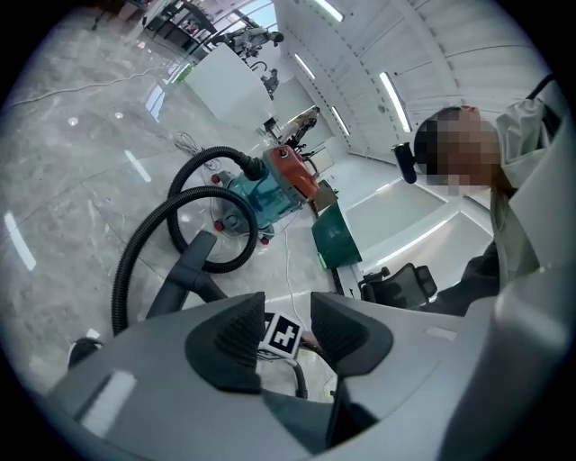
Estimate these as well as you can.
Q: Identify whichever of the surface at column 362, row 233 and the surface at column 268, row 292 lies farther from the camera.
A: The farther one is the surface at column 362, row 233.
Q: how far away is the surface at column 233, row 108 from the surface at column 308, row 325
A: That's roughly 200.1 cm.
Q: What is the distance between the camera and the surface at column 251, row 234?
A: That's 51.9 cm.
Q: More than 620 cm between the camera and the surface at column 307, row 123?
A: No.
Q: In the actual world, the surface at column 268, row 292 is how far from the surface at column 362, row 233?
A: ~252.2 cm
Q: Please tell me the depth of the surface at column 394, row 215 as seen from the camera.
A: Looks like 229.8 cm.
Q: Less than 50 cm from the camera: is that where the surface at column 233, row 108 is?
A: No.
